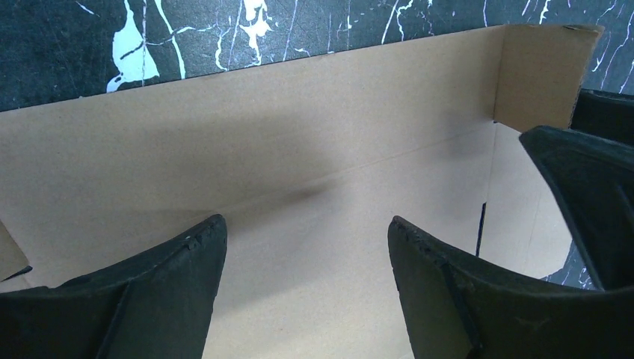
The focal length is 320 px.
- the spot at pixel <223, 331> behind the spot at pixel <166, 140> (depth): 0.045 meters
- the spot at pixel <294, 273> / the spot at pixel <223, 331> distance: 0.048 meters
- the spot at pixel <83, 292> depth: 0.059 meters
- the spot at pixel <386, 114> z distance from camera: 0.170 meters
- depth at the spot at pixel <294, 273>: 0.180 meters
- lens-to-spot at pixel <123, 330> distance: 0.068 meters
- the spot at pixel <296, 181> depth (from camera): 0.161 meters
